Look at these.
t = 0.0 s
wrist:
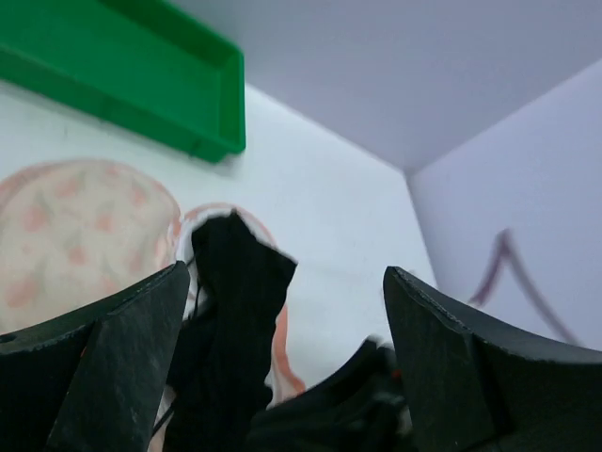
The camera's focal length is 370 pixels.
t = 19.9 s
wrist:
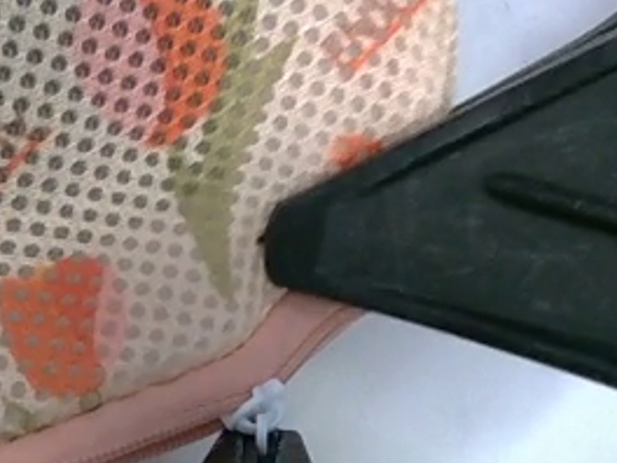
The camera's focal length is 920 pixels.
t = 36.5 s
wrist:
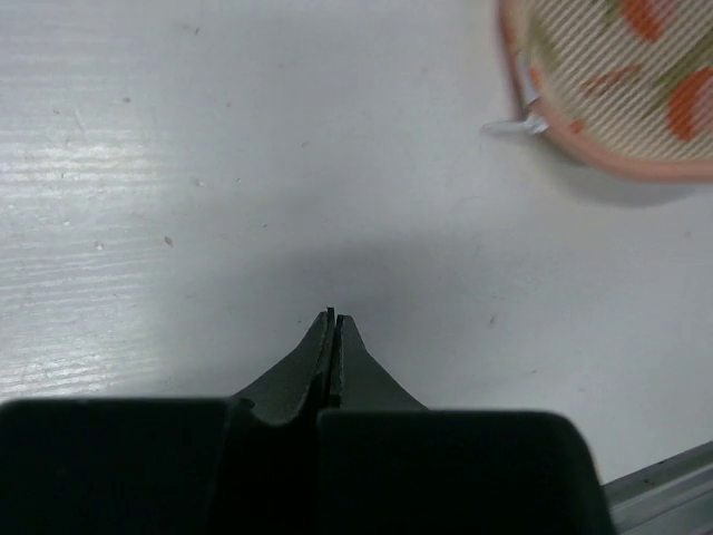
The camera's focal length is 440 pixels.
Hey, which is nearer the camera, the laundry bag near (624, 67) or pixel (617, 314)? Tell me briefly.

The laundry bag near (624, 67), I think.

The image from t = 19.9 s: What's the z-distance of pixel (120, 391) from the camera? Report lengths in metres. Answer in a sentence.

It's about 0.144 m away.

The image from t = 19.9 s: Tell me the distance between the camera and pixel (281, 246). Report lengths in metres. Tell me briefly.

Maybe 0.140 m.

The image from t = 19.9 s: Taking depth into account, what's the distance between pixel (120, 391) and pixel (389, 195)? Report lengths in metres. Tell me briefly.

Somewhere around 0.053 m.

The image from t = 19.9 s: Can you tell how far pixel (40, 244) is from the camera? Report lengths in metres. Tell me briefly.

Somewhere near 0.137 m.

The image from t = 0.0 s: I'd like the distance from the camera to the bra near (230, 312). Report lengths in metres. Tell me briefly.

Depth: 0.426 m.

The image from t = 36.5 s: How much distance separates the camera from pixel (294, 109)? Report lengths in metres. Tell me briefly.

Estimated at 0.170 m.

